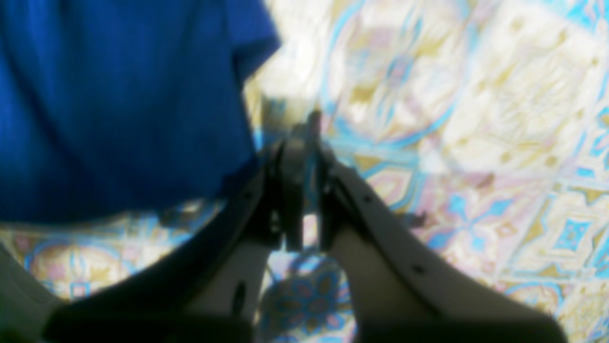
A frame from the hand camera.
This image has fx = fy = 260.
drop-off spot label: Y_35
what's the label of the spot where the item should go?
Y_35
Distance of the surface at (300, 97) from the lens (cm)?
15.0
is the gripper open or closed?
it looks closed, or nearly so
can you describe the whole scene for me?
a dark blue piece of fabric lies on a surface covered in a colorful patterned tile design, mostly white with blue, yellow and reddish motifs. dark gripper parts reach in from the bottom of the view, near the edge of the fabric. the picture is rather blurry.
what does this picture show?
a blurry wrist-camera view of a dark gripper beside some dark blue cloth on a patterned tile-style surface.
